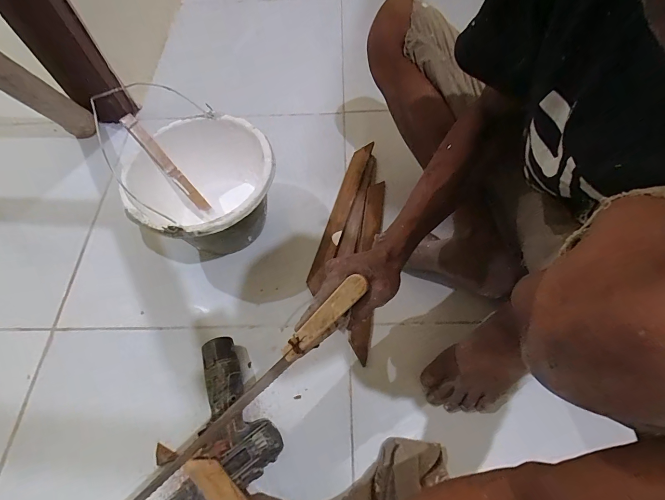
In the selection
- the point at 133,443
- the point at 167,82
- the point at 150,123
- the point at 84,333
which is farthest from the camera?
the point at 167,82

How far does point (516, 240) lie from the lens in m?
0.517

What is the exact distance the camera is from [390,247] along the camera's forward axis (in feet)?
1.395

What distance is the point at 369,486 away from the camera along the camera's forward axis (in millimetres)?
451

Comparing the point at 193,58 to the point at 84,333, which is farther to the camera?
the point at 193,58

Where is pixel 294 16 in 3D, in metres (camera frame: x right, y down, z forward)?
(-0.121, -0.747, 1.104)

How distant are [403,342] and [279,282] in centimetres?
23.3

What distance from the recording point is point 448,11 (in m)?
1.166

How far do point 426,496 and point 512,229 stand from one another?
0.367 metres

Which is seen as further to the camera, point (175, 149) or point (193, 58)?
point (193, 58)

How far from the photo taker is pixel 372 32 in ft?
1.754

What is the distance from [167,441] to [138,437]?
46 millimetres

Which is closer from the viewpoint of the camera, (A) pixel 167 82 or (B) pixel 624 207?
(B) pixel 624 207

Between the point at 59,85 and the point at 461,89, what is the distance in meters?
0.786

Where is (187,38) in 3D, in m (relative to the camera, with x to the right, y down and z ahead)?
(-0.405, -0.590, 0.964)

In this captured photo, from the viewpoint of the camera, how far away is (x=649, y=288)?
13.6 centimetres

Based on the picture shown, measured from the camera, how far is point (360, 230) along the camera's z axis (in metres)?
0.634

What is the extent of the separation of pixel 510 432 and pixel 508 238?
269 mm

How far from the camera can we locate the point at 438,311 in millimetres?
569

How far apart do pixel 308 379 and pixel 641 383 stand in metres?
0.446

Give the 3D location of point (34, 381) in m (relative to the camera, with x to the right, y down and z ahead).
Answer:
(-0.461, 0.203, 0.533)

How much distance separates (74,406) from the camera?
516 millimetres

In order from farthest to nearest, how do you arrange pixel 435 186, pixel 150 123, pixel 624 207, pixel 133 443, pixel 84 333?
pixel 150 123
pixel 84 333
pixel 133 443
pixel 435 186
pixel 624 207
